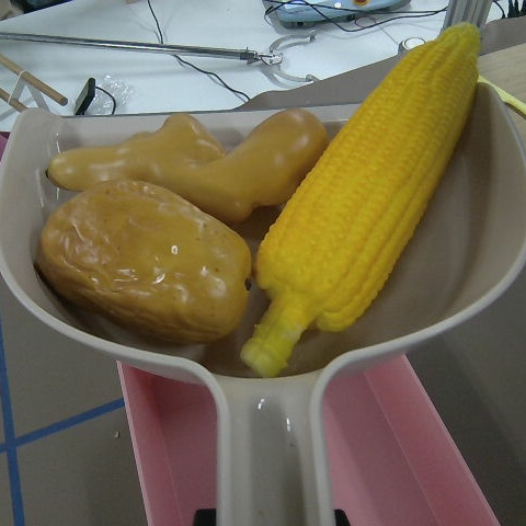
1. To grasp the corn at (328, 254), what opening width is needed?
4.5 cm.
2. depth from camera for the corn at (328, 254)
18.0 cm.
